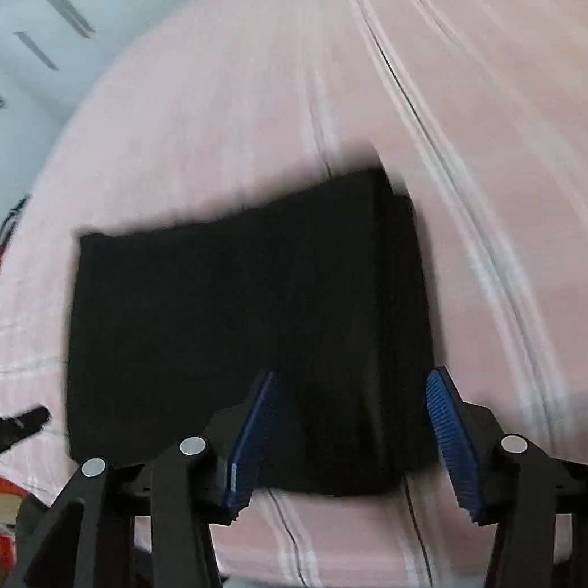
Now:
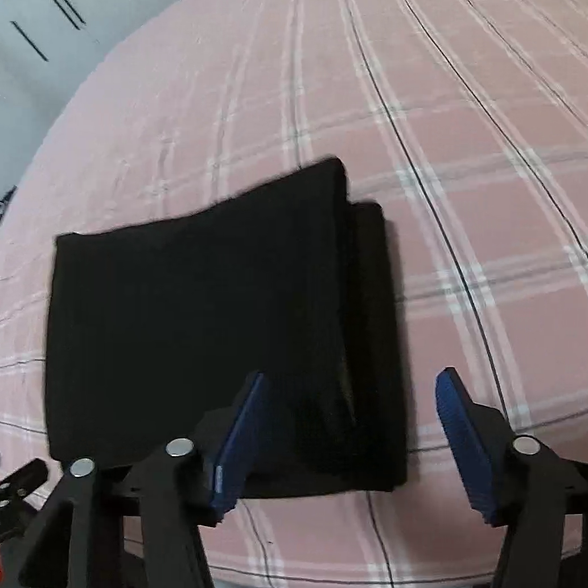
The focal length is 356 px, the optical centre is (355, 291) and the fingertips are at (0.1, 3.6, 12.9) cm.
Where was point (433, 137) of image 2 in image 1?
[457, 127]
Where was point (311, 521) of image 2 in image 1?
[345, 515]
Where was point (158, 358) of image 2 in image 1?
[184, 353]
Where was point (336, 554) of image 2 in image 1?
[372, 549]
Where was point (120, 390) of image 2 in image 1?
[142, 388]
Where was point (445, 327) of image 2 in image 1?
[482, 318]
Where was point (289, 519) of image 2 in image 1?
[322, 514]
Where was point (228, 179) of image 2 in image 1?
[251, 174]
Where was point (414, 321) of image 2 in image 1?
[449, 315]
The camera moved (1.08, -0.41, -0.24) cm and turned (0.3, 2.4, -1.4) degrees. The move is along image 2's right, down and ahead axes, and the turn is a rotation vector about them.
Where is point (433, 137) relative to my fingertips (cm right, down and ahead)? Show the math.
Match in image 1: (457, 127)
Lens distortion: too large to triangulate
Estimated depth ~ 25.8 cm
Right of the camera ~ 6.2 cm
Down from the camera ~ -12.2 cm
From the fingertips = (right, down, depth) - fingertips = (6.2, -12.2, 25.8) - (0.1, 3.6, 12.9) = (6.1, -15.8, 12.9) cm
Between the fingers? no
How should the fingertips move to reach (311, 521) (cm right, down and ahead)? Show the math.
Match in image 1: (345, 515)
Lens distortion: too large to triangulate
Estimated depth ~ 17.3 cm
Right of the camera ~ -2.5 cm
Down from the camera ~ 13.3 cm
From the fingertips = (right, down, depth) - fingertips = (-2.5, 13.3, 17.3) - (0.1, 3.6, 12.9) = (-2.6, 9.7, 4.4) cm
Between the fingers? no
